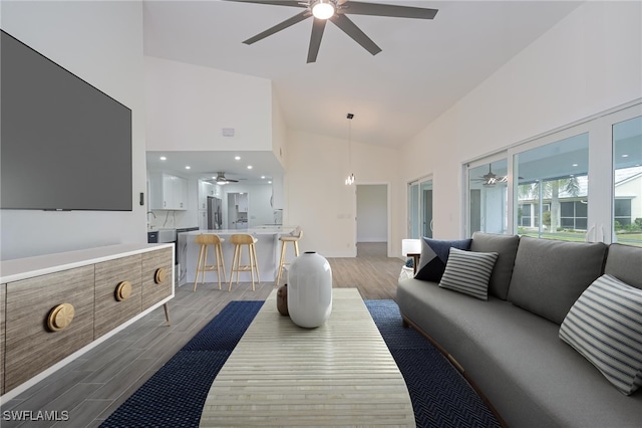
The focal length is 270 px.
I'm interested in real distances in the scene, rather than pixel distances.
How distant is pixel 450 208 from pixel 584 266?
2.99 meters

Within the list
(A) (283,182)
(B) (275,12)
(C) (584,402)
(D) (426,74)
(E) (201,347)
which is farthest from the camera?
(A) (283,182)

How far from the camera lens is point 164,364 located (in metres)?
2.11

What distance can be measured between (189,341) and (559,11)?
172 inches

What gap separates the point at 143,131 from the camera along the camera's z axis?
9.84ft

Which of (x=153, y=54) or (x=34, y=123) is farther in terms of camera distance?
(x=153, y=54)

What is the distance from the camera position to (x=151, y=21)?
3.38 m

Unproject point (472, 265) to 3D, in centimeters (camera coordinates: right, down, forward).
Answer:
(128, 44, 229)

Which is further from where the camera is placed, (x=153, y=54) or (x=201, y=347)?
(x=153, y=54)

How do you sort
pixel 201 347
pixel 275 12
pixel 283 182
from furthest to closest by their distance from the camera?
pixel 283 182, pixel 275 12, pixel 201 347

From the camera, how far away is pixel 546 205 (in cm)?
284

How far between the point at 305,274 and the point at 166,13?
3.64 meters

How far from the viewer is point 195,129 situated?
14.3 ft

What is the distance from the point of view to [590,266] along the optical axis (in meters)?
1.59

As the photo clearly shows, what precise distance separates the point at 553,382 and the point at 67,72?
3.38 meters

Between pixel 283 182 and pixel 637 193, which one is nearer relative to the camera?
pixel 637 193

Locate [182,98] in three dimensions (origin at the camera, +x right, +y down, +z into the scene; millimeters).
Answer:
(-2231, -1845, 4367)

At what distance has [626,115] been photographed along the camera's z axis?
78.5 inches

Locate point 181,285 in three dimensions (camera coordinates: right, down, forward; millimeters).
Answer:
(-2294, 1176, 4457)

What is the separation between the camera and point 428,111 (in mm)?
4773

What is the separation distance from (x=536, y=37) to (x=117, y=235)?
4509 mm

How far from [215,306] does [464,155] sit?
4.10 m

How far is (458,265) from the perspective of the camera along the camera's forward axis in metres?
2.38
